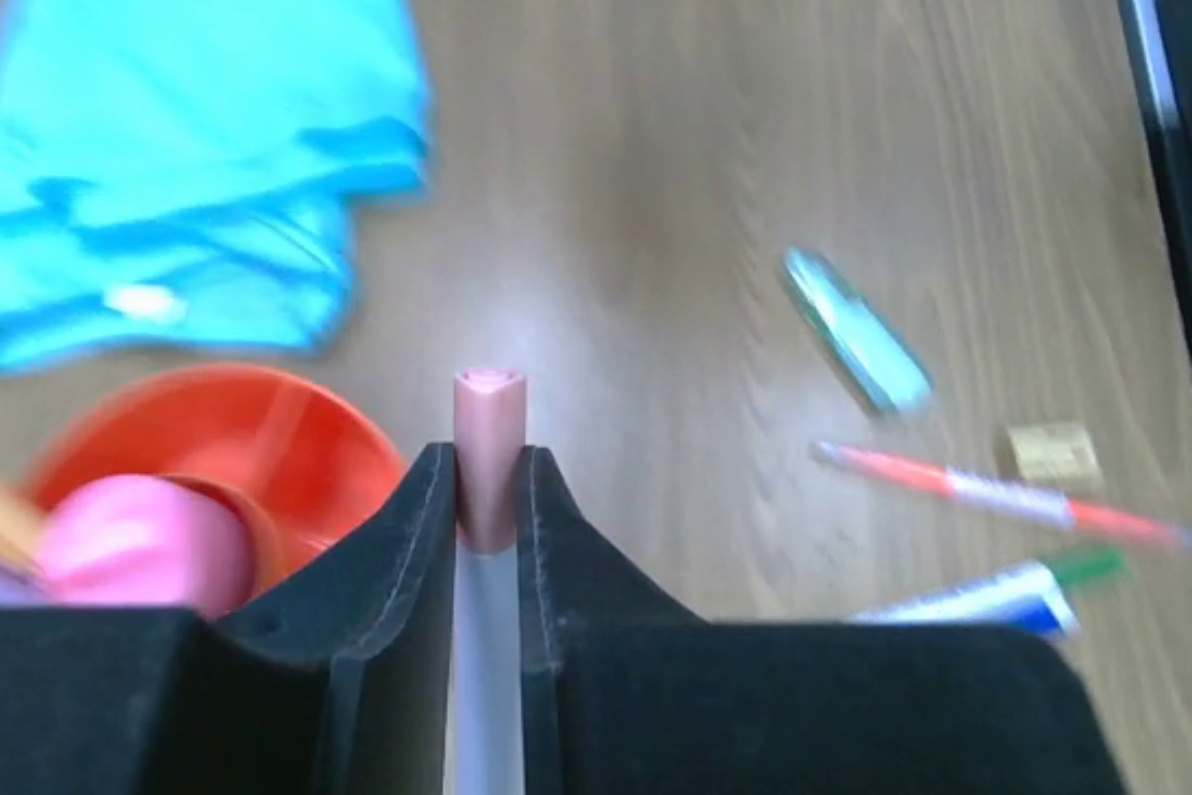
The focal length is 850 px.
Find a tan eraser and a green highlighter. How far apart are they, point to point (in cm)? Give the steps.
Tan eraser: at (1054, 452), depth ≈ 35.2 cm
Green highlighter: at (891, 376), depth ≈ 36.6 cm
Gap in the image plane ≈ 7.1 cm
Depth gap = 36.6 − 35.2 = 1.4 cm
Straight-line distance = √(gap in the image plane² + depth gap²) = √(7.1² + 1.4²) = 7.2 cm
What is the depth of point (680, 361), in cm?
38.8
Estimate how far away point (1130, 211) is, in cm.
39.9
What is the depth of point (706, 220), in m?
0.41
